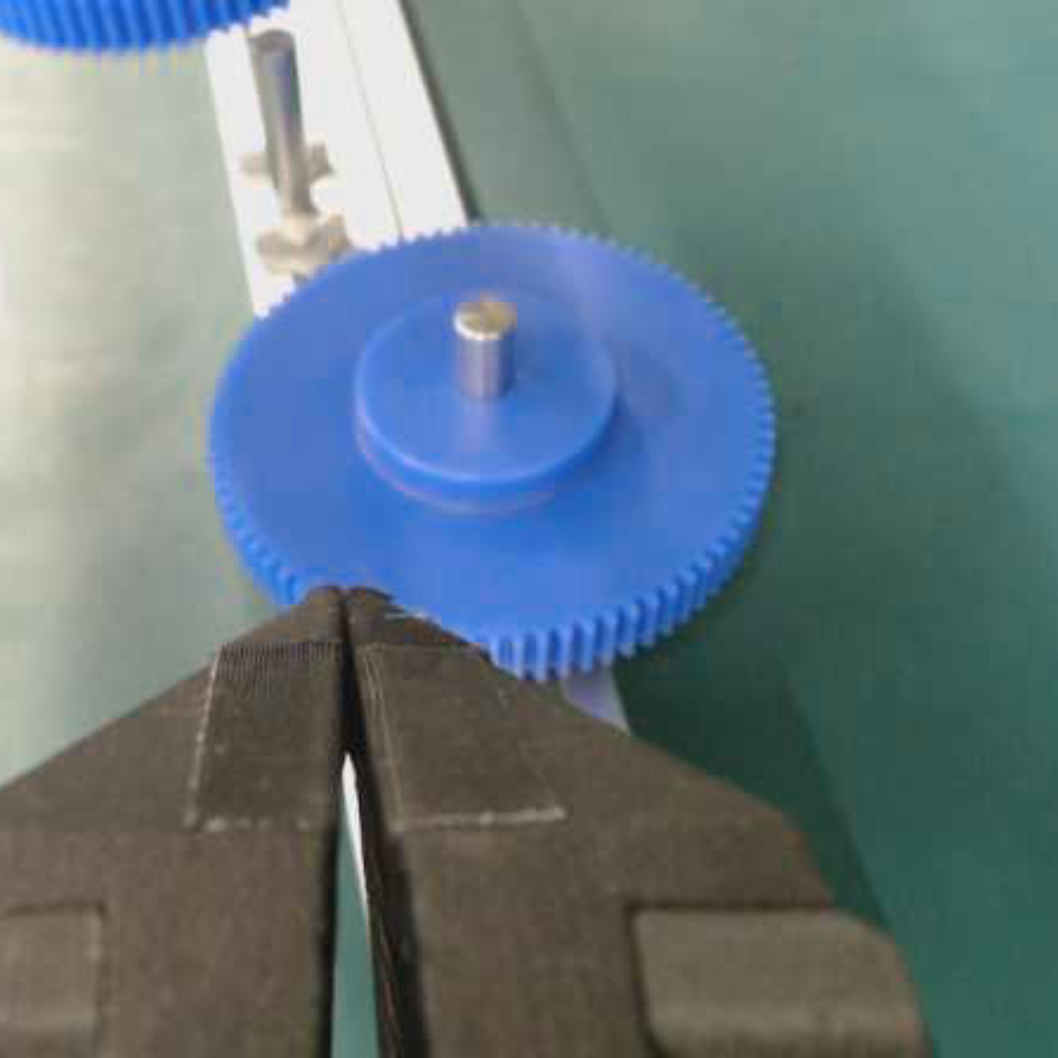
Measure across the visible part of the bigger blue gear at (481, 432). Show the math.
True size ≈ 11.8 cm
Edges: (232, 359), (757, 514)
Size in the image = √((757 − 232)² + (514 − 359)²) = 547 px
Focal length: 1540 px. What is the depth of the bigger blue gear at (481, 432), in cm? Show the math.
Distance = focal length × true size / size in the image = 1540 × 11.8 / 547 = 33.2 cm
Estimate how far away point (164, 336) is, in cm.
41.5
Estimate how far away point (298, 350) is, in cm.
34.0
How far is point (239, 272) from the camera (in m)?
0.43
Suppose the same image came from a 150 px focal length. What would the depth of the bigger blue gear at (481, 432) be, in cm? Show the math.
Distance = focal length × true size / size in the image = 150 × 11.8 / 547 = 3.2 cm
